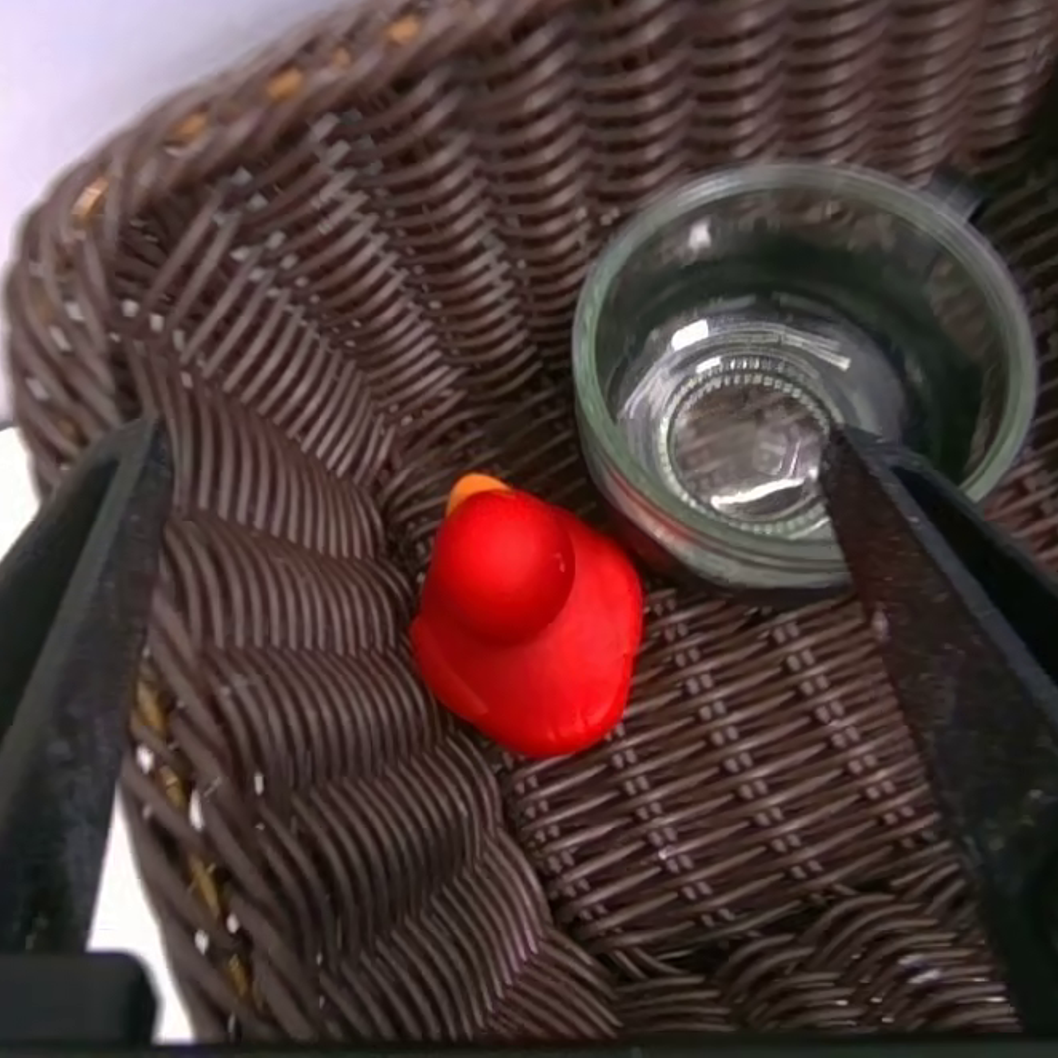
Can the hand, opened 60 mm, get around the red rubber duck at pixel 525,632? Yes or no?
yes
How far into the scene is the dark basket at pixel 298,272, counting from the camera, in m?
around 0.191 m
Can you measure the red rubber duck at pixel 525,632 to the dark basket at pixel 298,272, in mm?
around 78 mm
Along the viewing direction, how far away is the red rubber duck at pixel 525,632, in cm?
around 18.8 cm
